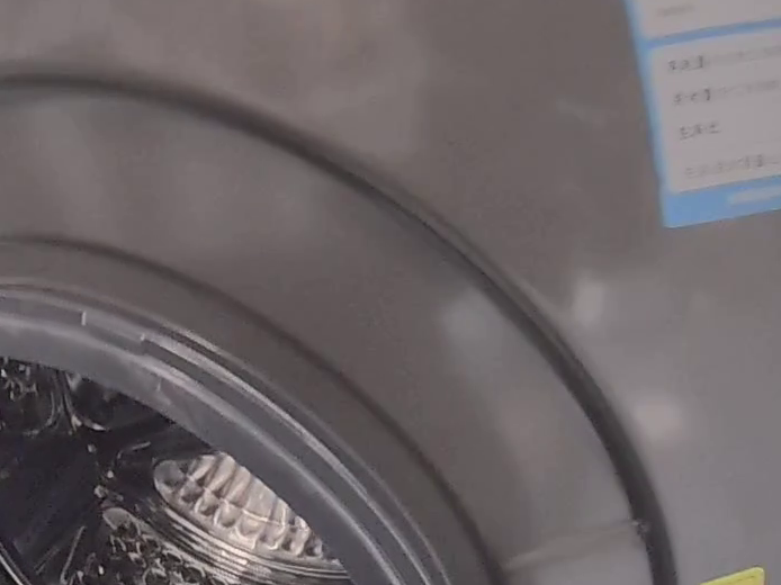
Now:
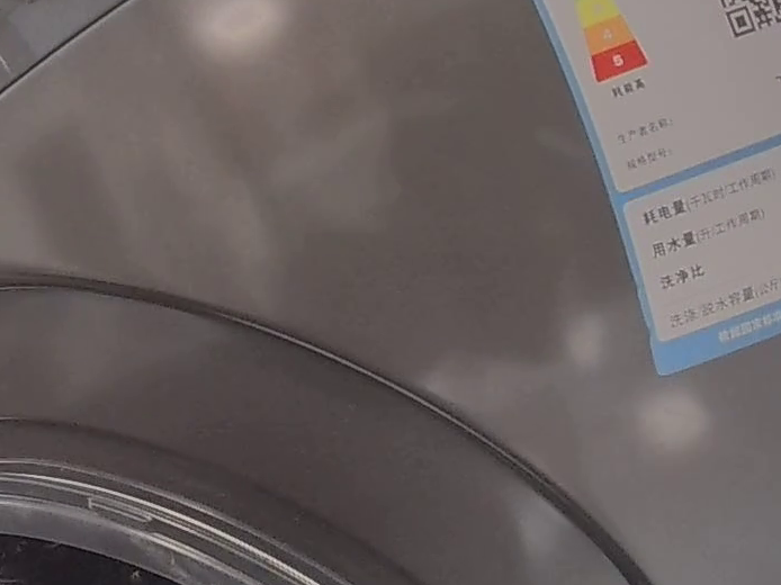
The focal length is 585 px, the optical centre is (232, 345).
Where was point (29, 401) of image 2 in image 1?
[38, 208]
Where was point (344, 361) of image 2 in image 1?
[361, 175]
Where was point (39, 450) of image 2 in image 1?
[40, 263]
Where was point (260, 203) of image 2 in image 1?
[300, 8]
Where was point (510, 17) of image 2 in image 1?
out of view
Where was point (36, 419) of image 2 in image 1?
[42, 229]
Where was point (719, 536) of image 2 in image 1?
[708, 417]
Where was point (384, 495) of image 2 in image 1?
[381, 328]
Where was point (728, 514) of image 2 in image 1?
[720, 395]
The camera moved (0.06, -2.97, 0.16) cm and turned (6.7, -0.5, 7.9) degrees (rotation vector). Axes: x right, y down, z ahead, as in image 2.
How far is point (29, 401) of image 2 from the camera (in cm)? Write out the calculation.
Match in image 1: (38, 208)
Lens distortion: small
Corrected for the turn = (38, 208) rotated by (-6.7, 0.5, -7.9) degrees = (35, 305)
Shift in y = 305 - 401 = -96 px
Pixels from centre = 305 - 345 = -40 px
Depth = (focal length × move down - pixels from centre × move ahead) / shift = (585 × (-2.97) - (-40) × 0.16) / (-96) = (-1737.45 - (-6.4)) / (-96) = -1731.05 / (-96) = 18.0 cm
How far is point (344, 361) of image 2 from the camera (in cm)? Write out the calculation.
Match in image 1: (361, 175)
Lens distortion: small
Corrected for the turn = (361, 175) rotated by (-6.7, 0.5, -7.9) degrees = (343, 231)
Shift in y = 231 - 361 = -130 px
Pixels from centre = 231 - 345 = -114 px
Depth = (focal length × move down - pixels from centre × move ahead) / shift = (585 × (-2.97) - (-114) × 0.16) / (-130) = (-1737.45 - (-18.24)) / (-130) = -1719.21 / (-130) = 13.2 cm
